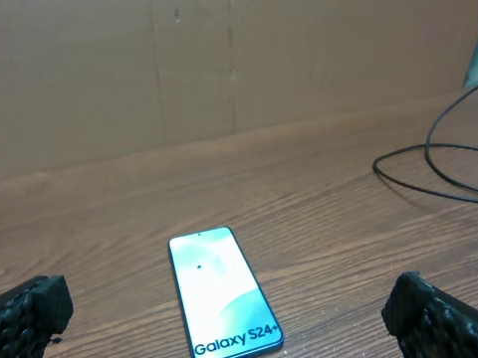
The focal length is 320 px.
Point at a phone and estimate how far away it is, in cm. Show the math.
Position in the image: (219, 289)
Edges: (180, 304), (259, 286)
Span in the image = √((259 − 180)² + (304 − 286)²) = 81 px
Actual span ≈ 7.5 cm
Depth = focal length × actual span / span in the image = 320 × 7.5 / 81 = 29.6 cm
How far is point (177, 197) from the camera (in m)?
0.47
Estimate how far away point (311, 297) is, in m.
0.30
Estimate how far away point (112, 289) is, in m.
0.32
